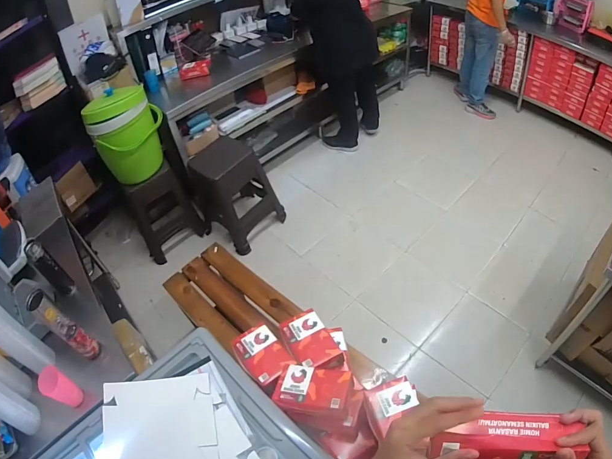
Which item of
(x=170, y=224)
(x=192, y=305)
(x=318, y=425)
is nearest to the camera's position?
(x=318, y=425)

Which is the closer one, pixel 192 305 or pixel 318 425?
pixel 318 425

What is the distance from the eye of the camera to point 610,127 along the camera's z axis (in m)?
1.97

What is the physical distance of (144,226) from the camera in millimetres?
2029

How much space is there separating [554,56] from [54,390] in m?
3.28

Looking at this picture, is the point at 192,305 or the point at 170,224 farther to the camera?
the point at 170,224

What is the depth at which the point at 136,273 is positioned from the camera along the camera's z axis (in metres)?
2.06

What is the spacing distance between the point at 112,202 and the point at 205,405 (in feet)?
5.97

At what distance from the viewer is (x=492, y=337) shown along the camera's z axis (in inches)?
60.30

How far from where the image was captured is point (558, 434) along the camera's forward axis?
283mm

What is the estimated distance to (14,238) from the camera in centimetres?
107.3

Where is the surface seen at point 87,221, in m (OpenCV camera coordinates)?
(-1.460, -0.041, 2.178)

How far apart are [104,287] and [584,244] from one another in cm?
274.2

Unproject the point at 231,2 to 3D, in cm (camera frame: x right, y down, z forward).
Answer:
(-55.9, -156.4, 221.3)

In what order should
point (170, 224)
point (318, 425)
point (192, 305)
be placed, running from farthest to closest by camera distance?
point (170, 224)
point (192, 305)
point (318, 425)

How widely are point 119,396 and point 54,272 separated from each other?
0.46m

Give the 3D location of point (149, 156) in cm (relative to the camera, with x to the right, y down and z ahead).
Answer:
(-77.3, -34.9, 169.6)

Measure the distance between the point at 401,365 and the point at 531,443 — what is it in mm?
1334

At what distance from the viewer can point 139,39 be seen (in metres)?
1.83

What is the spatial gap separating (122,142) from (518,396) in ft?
6.86

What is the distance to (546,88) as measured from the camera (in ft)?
7.49

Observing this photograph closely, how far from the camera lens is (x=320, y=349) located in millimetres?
963
